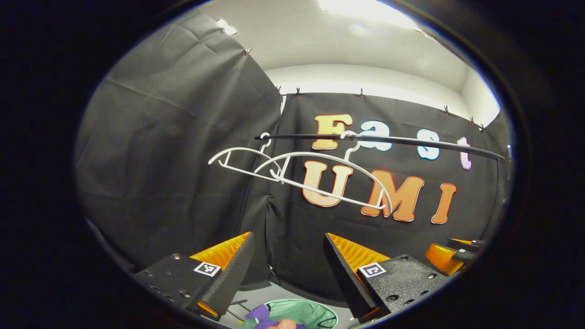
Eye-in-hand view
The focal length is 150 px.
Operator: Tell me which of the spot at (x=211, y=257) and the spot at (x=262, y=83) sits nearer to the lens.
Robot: the spot at (x=211, y=257)
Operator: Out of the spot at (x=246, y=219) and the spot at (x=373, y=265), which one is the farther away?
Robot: the spot at (x=246, y=219)
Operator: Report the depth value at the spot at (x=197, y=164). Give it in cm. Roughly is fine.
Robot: roughly 52 cm
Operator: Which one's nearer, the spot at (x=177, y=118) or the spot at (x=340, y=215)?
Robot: the spot at (x=177, y=118)
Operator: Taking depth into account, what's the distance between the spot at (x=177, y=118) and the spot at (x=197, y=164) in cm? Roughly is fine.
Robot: roughly 23 cm
